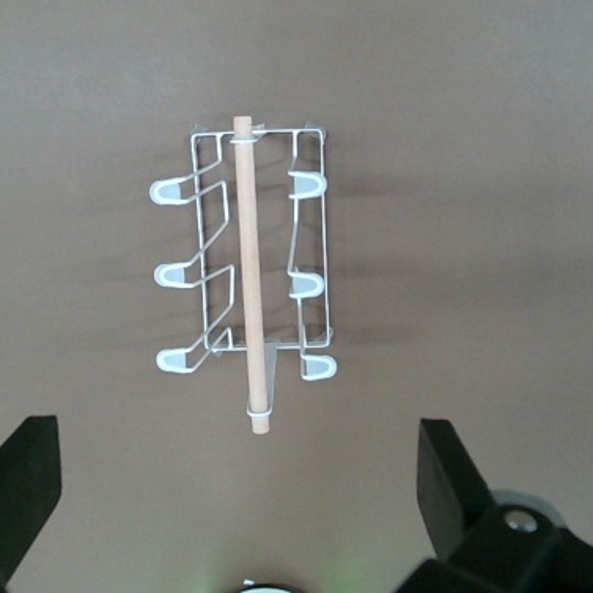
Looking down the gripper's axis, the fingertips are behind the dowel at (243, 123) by 29 cm.
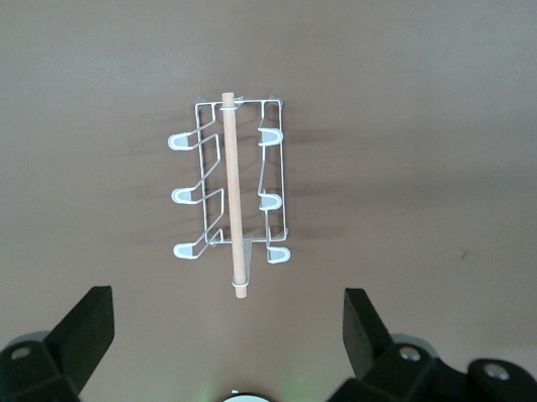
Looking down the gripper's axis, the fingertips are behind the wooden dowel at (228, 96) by 29 cm.
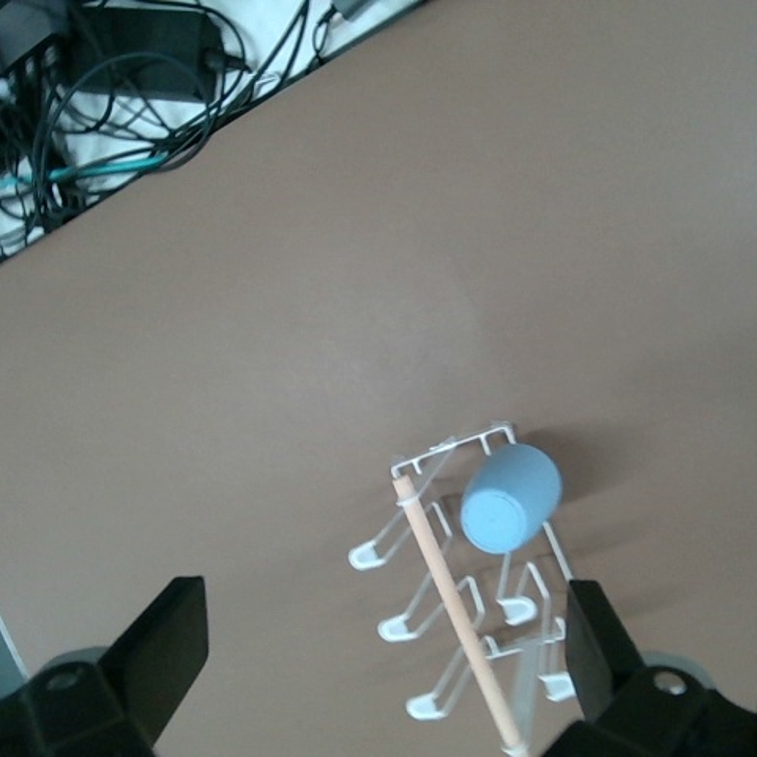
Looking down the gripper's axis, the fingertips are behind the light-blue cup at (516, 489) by 31 cm.
